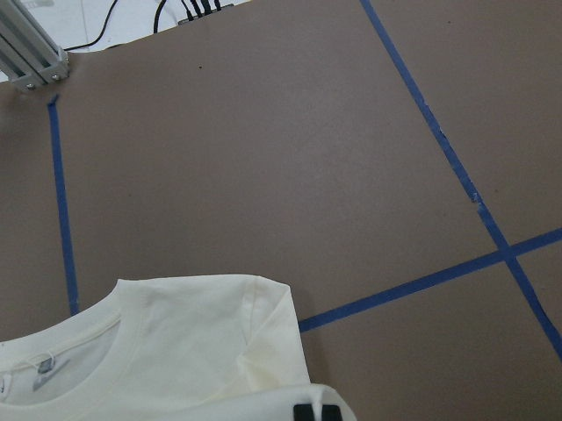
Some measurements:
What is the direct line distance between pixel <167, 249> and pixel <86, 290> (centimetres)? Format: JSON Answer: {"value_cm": 9}
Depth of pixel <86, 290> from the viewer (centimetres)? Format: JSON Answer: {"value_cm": 40}
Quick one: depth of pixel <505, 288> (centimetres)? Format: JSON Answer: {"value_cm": 35}
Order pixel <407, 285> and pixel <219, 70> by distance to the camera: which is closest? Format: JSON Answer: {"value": "pixel <407, 285>"}
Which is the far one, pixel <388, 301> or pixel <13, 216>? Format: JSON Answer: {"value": "pixel <13, 216>"}
